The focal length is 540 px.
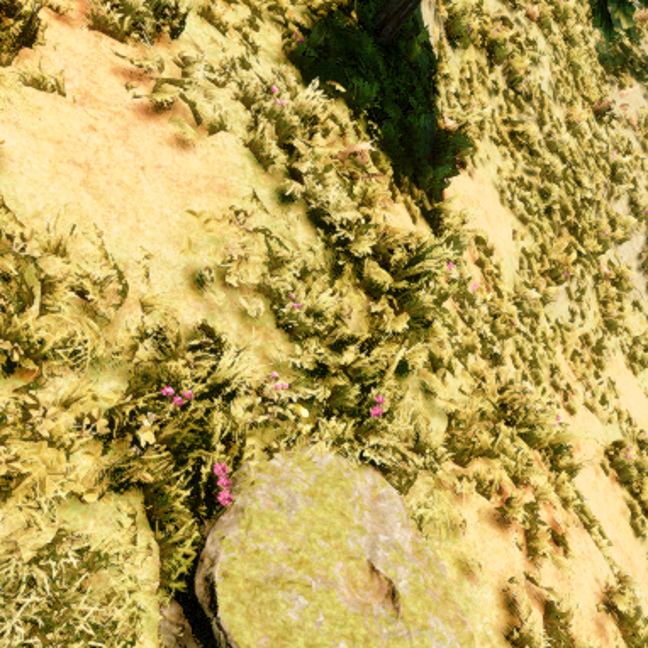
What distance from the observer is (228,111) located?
3.73 metres

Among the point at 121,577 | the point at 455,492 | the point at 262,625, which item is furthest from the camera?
the point at 455,492

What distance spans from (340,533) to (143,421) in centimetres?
111

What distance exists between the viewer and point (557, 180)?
10.1 metres

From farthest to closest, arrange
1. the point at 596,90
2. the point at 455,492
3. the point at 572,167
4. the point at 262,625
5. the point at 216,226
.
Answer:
the point at 596,90 → the point at 572,167 → the point at 455,492 → the point at 216,226 → the point at 262,625

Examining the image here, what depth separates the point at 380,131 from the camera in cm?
496

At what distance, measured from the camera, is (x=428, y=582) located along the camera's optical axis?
276 cm

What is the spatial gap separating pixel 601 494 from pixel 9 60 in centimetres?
880

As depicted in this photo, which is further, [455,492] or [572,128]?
[572,128]

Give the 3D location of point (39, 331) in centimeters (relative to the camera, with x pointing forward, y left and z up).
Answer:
(233, 126, -4)

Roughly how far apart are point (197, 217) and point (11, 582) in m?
2.13

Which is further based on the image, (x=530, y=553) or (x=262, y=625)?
(x=530, y=553)

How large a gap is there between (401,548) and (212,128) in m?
2.82

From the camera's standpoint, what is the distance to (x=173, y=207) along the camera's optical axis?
10.5 ft

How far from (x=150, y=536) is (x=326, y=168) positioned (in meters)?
2.77

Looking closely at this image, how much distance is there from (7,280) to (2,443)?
74 cm

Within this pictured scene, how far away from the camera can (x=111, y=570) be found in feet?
7.49

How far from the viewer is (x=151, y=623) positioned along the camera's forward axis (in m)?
2.29

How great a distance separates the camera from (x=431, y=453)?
11.6 feet

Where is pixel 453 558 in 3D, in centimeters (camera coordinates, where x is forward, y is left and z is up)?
(326, -79, -145)

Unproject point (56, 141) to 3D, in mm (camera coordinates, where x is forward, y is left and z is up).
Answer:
(2840, 1394, 935)

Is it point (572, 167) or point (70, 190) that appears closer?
point (70, 190)

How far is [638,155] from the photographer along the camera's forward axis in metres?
13.5
